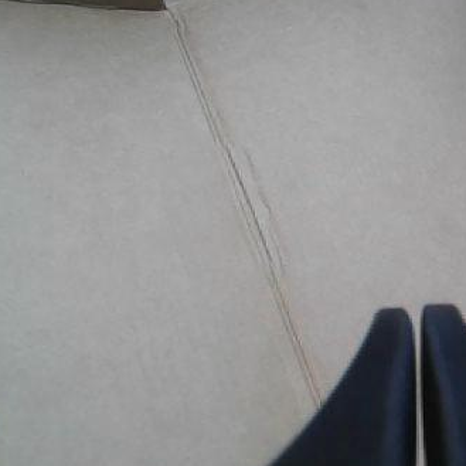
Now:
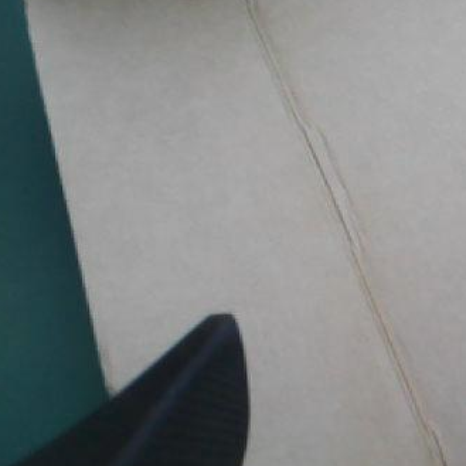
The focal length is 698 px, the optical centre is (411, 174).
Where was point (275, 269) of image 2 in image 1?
[184, 285]
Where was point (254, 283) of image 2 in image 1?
[159, 300]
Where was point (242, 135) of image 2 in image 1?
[161, 149]
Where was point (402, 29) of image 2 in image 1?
[336, 55]
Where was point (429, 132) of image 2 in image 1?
[359, 152]
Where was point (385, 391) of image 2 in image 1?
[297, 415]
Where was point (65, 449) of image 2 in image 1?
on the gripper
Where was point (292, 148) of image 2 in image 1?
[213, 163]
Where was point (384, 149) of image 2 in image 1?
[311, 167]
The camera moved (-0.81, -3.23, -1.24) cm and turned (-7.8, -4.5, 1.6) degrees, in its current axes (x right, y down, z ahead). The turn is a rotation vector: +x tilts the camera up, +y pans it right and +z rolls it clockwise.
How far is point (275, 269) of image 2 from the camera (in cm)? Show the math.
Match in image 1: (184, 285)
Lens distortion: small
Corrected for the turn = (184, 285) rotated by (7.8, 4.5, -1.6) degrees = (247, 193)
Parallax in y = 193 - 269 = -76 px
Pixels from centre = 193 - 174 = 19 px
Depth = (focal length · move down - pixels from centre · move ahead) / parallax = (698 · (-3.23) - 19 · (-1.24)) / (-76) = (-2254.54 - (-23.56)) / (-76) = -2230.98 / (-76) = 29.4 cm
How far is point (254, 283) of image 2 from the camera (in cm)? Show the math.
Match in image 1: (159, 300)
Lens distortion: small
Corrected for the turn = (159, 300) rotated by (7.8, 4.5, -1.6) degrees = (225, 208)
Parallax in y = 208 - 283 = -75 px
Pixels from centre = 208 - 174 = 34 px
Depth = (focal length · move down - pixels from centre · move ahead) / parallax = (698 · (-3.23) - 34 · (-1.24)) / (-75) = (-2254.54 - (-42.16)) / (-75) = -2212.38 / (-75) = 29.5 cm
